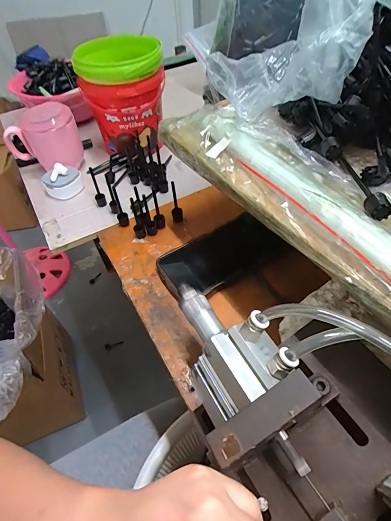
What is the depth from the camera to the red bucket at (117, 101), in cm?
53.0
